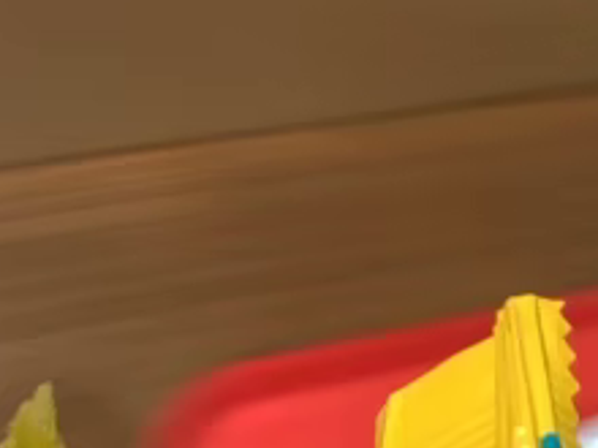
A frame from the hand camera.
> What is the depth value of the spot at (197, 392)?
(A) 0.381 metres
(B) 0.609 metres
(A) 0.381 metres
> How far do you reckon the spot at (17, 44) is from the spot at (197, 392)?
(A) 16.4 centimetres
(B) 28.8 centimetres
(A) 16.4 centimetres
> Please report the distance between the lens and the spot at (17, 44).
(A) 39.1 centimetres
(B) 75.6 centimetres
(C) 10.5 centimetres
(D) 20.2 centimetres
(A) 39.1 centimetres
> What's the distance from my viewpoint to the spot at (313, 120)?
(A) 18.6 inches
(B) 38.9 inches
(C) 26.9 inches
(A) 18.6 inches
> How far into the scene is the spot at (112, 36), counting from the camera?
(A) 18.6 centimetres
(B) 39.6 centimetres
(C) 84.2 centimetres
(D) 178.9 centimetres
(B) 39.6 centimetres
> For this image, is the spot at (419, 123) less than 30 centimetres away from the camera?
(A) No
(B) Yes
(A) No
